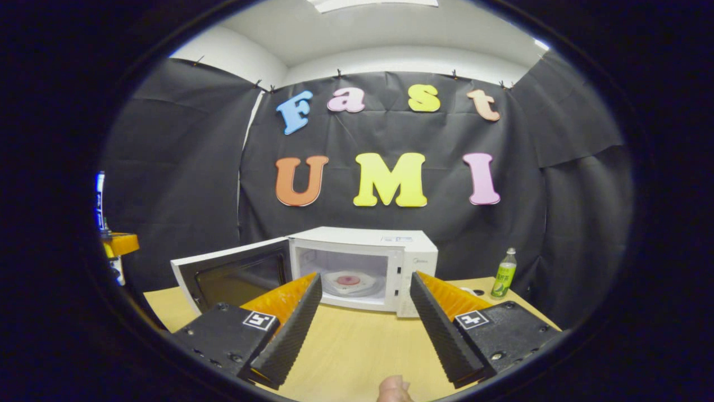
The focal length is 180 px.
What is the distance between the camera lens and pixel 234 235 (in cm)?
85.8

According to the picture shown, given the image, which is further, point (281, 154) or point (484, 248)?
point (281, 154)

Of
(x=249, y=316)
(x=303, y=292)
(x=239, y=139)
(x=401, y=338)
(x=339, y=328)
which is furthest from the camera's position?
(x=239, y=139)

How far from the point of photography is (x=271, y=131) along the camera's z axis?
892 mm

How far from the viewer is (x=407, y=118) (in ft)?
2.65

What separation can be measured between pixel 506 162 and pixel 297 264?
1037 millimetres

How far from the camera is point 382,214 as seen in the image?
0.80 metres

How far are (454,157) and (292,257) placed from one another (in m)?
0.81

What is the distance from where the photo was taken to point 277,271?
43.7 cm

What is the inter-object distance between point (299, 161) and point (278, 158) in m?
0.13

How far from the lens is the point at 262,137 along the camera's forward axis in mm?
889

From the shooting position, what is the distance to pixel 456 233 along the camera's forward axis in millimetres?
696

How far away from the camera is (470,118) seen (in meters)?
0.70

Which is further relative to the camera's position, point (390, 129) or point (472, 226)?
point (390, 129)

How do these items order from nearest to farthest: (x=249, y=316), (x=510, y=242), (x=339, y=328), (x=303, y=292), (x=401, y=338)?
1. (x=249, y=316)
2. (x=303, y=292)
3. (x=401, y=338)
4. (x=339, y=328)
5. (x=510, y=242)

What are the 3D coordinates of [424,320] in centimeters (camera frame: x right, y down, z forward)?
(4.6, 9.2, 8.9)

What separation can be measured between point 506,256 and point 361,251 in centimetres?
46.2

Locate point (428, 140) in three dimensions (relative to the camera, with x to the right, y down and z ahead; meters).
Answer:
(0.344, -0.336, 0.778)

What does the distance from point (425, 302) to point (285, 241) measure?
0.45 meters

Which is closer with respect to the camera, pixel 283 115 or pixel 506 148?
pixel 506 148

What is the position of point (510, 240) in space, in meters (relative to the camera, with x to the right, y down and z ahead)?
(0.740, 0.209, 0.605)

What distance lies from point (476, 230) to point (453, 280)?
28.3 cm

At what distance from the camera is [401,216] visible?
781 millimetres
